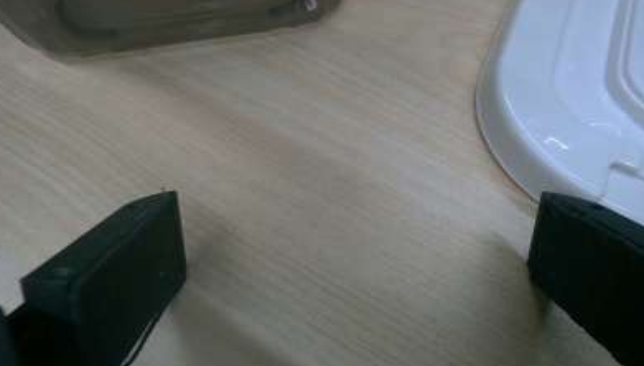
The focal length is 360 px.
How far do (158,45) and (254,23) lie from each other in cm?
3.6

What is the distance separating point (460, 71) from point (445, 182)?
0.046m

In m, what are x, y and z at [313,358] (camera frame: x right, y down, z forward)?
(-0.002, 0.042, 0.087)

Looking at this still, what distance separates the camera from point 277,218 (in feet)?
0.338

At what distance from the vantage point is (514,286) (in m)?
0.094

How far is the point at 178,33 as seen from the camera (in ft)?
0.421

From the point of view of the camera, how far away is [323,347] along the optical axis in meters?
0.088

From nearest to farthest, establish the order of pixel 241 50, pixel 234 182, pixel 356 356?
pixel 356 356 → pixel 234 182 → pixel 241 50

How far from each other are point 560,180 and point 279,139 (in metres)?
0.083

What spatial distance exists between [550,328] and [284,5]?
12.9 centimetres

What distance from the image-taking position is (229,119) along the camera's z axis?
11.9 cm

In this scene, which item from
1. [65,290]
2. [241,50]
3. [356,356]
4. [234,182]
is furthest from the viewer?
[241,50]

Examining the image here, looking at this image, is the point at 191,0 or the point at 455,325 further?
the point at 191,0

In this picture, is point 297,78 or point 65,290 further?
point 297,78

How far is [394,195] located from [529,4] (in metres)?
0.090

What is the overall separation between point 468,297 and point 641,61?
4.03 inches

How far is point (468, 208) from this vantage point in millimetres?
104

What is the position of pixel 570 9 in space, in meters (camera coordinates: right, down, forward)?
(0.090, -0.063, 0.127)

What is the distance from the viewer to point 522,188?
107 millimetres

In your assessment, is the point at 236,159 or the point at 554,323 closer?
the point at 554,323

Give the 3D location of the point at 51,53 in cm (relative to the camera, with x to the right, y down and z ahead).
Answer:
(-9.4, -4.5, 12.4)

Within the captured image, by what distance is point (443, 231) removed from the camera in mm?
101

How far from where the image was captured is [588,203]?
0.074 m
